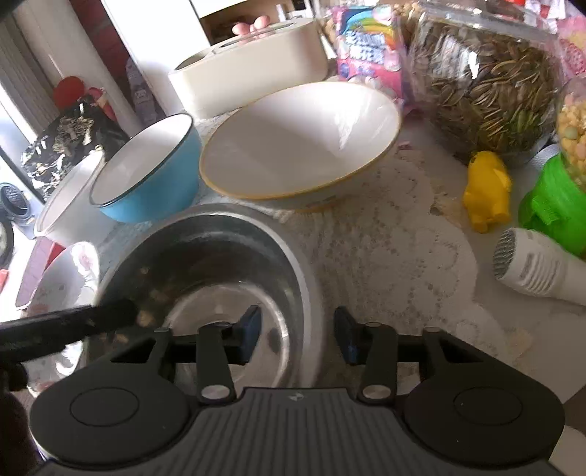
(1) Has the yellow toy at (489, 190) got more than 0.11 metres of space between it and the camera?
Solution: Yes.
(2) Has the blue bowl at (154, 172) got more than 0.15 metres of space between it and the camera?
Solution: Yes.
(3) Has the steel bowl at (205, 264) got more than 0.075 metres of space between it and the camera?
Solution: Yes.
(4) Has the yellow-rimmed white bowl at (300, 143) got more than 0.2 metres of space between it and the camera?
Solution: Yes.
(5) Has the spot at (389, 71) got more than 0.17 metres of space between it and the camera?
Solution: Yes.
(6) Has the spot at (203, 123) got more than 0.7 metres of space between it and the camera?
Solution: No.
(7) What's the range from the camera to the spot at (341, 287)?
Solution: 0.179 metres.
